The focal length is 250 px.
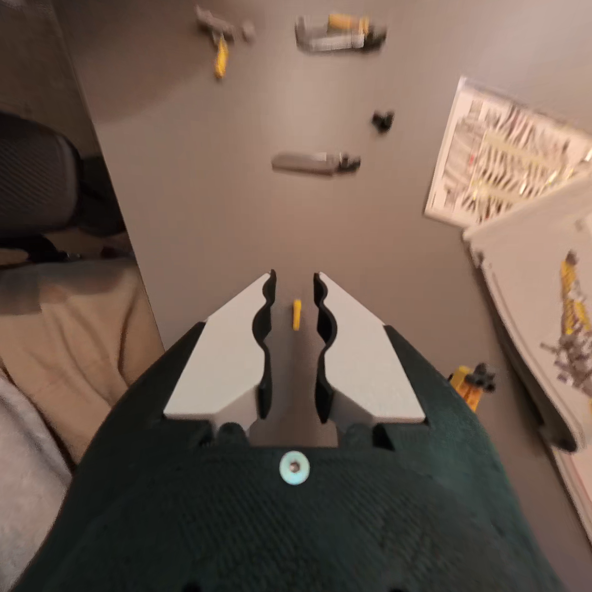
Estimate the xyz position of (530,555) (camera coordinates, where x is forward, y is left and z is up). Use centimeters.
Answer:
(4.2, -4.0, -4.4)

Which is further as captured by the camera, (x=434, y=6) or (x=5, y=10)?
(x=5, y=10)

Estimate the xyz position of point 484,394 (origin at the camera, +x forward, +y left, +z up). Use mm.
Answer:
(208, -157, -82)

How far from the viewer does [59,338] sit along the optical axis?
0.672 ft

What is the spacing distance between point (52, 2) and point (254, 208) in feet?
0.578

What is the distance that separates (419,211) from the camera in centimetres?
19.4

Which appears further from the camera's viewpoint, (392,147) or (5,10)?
(5,10)

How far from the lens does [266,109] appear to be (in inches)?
6.92

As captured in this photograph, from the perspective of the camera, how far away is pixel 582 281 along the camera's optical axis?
0.206 meters

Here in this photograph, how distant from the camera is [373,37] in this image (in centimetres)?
17.5

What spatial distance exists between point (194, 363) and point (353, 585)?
61 millimetres

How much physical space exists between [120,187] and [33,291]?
0.484ft

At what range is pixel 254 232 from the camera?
7.07 inches

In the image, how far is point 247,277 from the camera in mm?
181

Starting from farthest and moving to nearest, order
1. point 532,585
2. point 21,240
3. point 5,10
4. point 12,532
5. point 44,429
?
1. point 5,10
2. point 21,240
3. point 44,429
4. point 12,532
5. point 532,585

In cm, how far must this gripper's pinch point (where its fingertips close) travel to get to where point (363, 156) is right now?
10.9

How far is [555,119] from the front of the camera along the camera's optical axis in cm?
20.2

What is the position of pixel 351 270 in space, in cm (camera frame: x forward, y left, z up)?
(19.0, -4.3, 1.9)

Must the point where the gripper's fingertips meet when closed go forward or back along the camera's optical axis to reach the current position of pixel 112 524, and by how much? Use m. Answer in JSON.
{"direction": "back", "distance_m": 0.110}

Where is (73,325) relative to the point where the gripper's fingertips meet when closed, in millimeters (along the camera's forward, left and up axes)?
(58, 188, -39)

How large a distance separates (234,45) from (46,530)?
33.6 centimetres

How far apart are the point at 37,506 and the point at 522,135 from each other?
431 millimetres

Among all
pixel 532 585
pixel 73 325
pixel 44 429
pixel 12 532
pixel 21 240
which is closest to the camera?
pixel 532 585

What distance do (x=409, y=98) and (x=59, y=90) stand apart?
112.4cm

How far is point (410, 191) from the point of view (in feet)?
0.630

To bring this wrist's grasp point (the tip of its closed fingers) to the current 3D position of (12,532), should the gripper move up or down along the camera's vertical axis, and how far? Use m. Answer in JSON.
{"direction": "down", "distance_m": 0.152}

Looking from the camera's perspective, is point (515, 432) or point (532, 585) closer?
point (532, 585)
